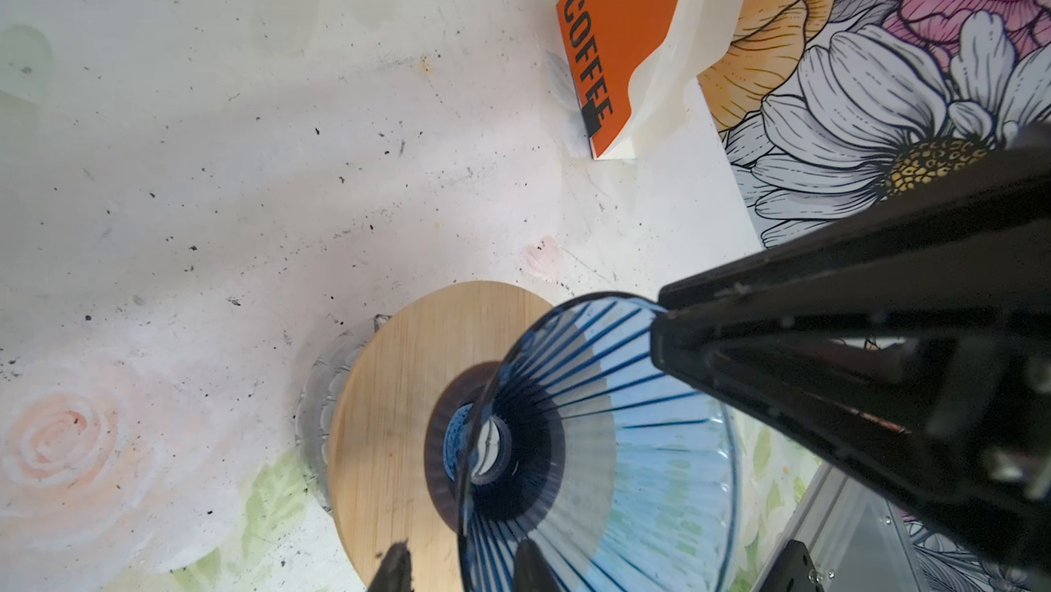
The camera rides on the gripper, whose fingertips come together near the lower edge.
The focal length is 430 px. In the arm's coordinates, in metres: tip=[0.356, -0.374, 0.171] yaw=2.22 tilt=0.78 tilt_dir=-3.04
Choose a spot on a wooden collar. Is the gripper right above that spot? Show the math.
Wooden collar: at (391, 460)
Spot straight below the gripper: (461, 572)
Gap right in the image ~ 0.000 m
Gap up in the image ~ 0.018 m
Image right, in the arm's axes = (cos(yaw), sin(yaw)) = (cos(2.22), sin(2.22)) = (-0.605, 0.797)
Image up, in the arm's axes = (-sin(yaw), cos(yaw)) = (-0.797, -0.605)
Move = gap right * image right + gap up * image up = 0.000 * (-0.605, 0.797) + 0.018 * (-0.797, -0.605) = (-0.014, -0.011) m
Goal = tip + move = (0.356, -0.374) + (-0.014, -0.011) = (0.342, -0.385) m
Distance to move = sqrt((-0.014)**2 + (-0.011)**2) = 0.018 m
Lined up (within 0.02 m)? 0.018 < 0.02, so yes
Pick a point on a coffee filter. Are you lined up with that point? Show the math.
Coffee filter: at (589, 420)
Spot straight below the gripper: (461, 572)
Gap right in the image ~ 0.067 m
Gap up in the image ~ 0.029 m
Image right, in the arm's axes = (cos(yaw), sin(yaw)) = (cos(2.22), sin(2.22)) = (-0.605, 0.797)
Image up, in the arm's axes = (-sin(yaw), cos(yaw)) = (-0.797, -0.605)
Move = gap right * image right + gap up * image up = 0.067 * (-0.605, 0.797) + 0.029 * (-0.797, -0.605) = (-0.064, 0.036) m
Goal = tip + move = (0.356, -0.374) + (-0.064, 0.036) = (0.292, -0.338) m
Distance to move = sqrt((-0.064)**2 + 0.036**2) = 0.073 m
Lined up (within 0.02 m)? 0.073 >= 0.02, so no
